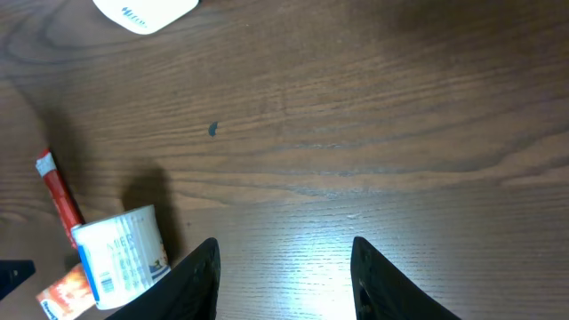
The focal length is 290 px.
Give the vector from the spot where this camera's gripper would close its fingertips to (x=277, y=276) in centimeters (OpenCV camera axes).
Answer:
(-0.4, 8.5, 19.7)

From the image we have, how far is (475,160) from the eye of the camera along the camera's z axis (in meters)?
0.228

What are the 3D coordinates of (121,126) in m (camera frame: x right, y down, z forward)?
(-0.195, -0.039, 0.349)

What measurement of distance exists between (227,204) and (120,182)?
0.152 metres

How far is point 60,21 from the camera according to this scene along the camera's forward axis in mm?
371

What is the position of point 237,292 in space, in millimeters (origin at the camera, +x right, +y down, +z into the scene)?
(-47, 145, 310)

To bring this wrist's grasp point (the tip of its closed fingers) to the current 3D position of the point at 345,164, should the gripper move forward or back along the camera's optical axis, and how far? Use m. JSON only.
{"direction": "forward", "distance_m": 0.167}

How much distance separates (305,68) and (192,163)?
158 mm

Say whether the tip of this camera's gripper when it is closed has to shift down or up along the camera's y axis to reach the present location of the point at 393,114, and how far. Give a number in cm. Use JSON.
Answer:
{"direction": "up", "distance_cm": 7.3}

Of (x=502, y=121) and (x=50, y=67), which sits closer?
(x=502, y=121)

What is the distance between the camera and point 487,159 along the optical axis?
0.737 ft

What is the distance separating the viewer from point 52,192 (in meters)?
0.383

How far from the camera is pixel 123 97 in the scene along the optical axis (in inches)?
13.56

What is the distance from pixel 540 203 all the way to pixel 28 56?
60.3 cm

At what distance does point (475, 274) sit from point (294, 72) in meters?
0.231

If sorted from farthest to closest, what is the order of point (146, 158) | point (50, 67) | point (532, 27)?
point (50, 67) > point (146, 158) > point (532, 27)

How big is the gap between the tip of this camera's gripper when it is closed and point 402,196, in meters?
0.185

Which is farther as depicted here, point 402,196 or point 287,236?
point 287,236

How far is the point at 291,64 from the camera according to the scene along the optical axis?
27.2 centimetres

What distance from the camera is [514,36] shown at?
214 millimetres

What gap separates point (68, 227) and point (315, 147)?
35.0cm

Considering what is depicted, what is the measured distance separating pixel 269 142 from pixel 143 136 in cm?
16.0

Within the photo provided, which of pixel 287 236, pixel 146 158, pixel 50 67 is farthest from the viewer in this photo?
pixel 50 67

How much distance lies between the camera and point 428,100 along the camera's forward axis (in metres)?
0.236

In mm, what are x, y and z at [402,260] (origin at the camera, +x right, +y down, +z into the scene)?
(105, 89, 251)

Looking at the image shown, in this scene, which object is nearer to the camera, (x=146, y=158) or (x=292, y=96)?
(x=292, y=96)

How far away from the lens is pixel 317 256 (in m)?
0.277
